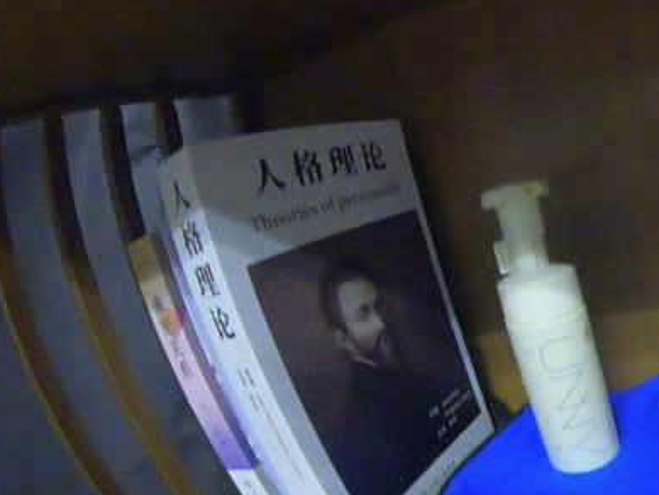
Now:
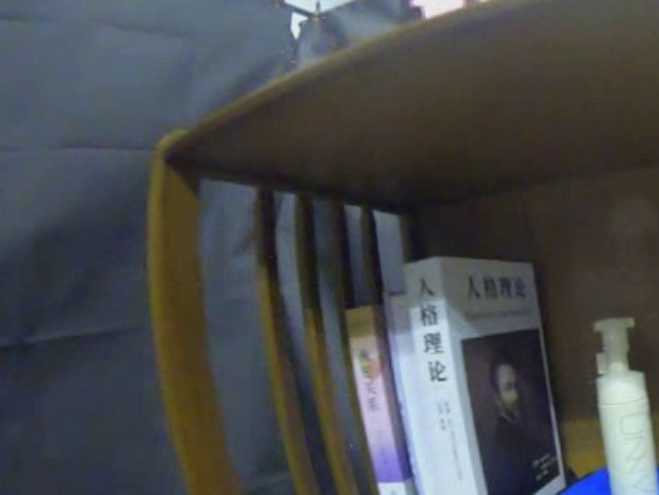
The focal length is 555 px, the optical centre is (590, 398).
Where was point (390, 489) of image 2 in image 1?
[242, 477]
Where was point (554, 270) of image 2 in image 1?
[437, 121]
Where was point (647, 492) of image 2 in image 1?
[599, 453]
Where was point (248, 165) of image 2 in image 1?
out of view
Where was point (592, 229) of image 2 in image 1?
[485, 55]
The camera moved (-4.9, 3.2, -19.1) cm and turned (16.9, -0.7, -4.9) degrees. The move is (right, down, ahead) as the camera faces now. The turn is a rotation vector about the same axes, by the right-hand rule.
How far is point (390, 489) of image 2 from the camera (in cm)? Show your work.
Same point in image 1: (242, 477)
Lens distortion: too large to triangulate
Estimated depth ≈ 47.1 cm
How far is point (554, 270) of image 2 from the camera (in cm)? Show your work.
Same point in image 1: (437, 121)
Lens distortion: too large to triangulate
Estimated depth ≈ 57.0 cm
